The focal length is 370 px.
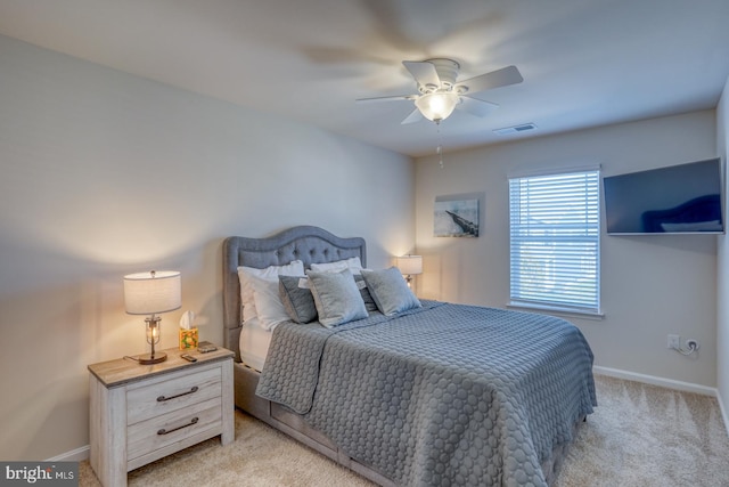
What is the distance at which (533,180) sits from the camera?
4207mm

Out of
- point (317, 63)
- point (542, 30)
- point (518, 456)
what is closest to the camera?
point (518, 456)

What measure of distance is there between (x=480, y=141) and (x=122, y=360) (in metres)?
3.99

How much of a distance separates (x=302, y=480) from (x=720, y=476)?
7.84ft

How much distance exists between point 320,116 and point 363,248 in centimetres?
152

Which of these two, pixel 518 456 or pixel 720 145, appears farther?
pixel 720 145

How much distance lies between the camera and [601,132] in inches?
147

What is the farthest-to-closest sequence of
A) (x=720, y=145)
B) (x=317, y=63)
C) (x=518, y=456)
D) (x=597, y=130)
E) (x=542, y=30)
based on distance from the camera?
(x=597, y=130)
(x=720, y=145)
(x=317, y=63)
(x=542, y=30)
(x=518, y=456)

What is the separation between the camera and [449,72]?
2.39m

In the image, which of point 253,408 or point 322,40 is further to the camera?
point 253,408

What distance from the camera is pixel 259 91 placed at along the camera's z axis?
9.43 ft

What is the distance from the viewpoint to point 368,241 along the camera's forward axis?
450 centimetres

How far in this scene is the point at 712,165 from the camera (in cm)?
285

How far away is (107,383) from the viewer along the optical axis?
77.8 inches

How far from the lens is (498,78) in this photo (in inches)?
82.5

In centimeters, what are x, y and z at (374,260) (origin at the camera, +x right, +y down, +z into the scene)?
(12, 21, 460)

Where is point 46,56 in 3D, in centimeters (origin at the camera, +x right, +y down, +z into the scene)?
(-190, -112, 222)

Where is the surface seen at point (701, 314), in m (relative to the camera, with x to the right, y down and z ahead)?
(2.98, 0.62, 3.28)

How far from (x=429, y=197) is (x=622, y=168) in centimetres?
219

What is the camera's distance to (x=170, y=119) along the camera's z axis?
2.77 m

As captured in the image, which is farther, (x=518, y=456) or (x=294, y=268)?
(x=294, y=268)

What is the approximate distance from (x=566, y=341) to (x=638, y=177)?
6.39 feet

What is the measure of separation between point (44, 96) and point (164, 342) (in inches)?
68.1
